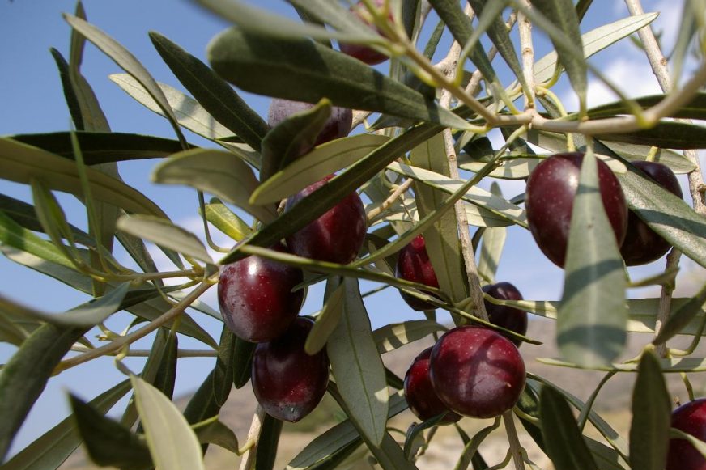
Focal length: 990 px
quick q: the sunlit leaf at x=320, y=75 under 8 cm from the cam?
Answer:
no
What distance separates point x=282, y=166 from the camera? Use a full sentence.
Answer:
From the lens, point x=282, y=166 is about 18.7 cm away.
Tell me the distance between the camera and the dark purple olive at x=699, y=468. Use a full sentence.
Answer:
Seen from the camera, the dark purple olive at x=699, y=468 lies at a depth of 19.0 cm.
